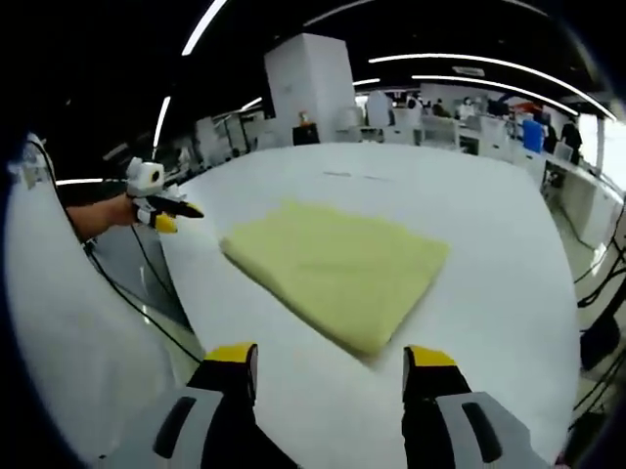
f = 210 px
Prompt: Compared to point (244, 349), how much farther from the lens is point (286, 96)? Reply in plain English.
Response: 253.4 cm, approximately.

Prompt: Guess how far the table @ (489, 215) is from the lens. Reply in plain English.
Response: The depth is 32.2 cm.

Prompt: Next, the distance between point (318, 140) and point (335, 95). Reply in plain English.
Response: About 86.0 cm, straight-line.

